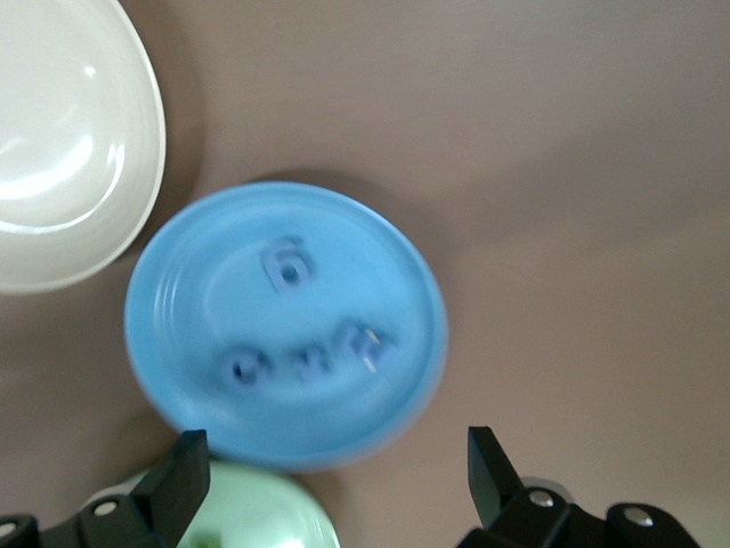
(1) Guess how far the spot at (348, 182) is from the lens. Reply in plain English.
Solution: That's 27.2 cm.
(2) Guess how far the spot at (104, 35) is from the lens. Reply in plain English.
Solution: That's 22.4 cm.
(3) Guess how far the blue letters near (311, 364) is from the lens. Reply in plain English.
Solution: That's 30.5 cm.
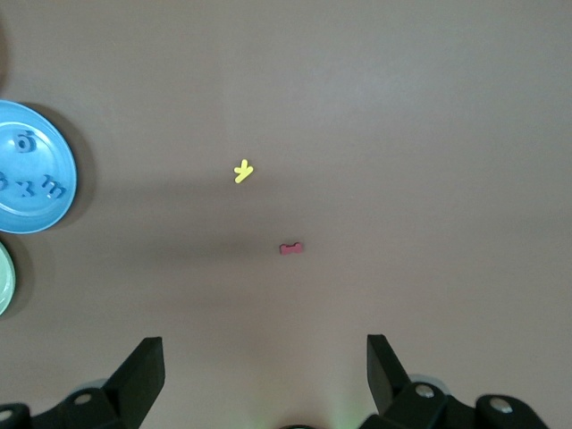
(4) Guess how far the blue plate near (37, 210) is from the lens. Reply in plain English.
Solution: That's 53.9 cm.
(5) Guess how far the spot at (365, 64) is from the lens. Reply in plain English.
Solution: That's 48.9 cm.
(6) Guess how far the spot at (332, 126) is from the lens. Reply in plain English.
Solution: That's 51.1 cm.
